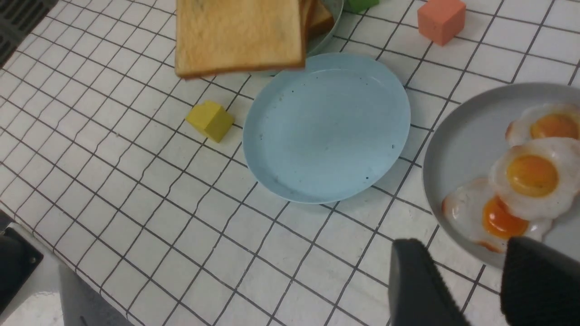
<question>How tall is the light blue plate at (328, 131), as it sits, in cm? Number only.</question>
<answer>1.6</answer>
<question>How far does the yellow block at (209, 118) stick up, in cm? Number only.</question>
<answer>3.5</answer>
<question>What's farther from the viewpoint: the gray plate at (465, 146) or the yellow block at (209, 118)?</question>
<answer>yellow block</answer>
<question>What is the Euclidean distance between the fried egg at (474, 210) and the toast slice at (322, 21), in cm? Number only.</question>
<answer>29.0</answer>
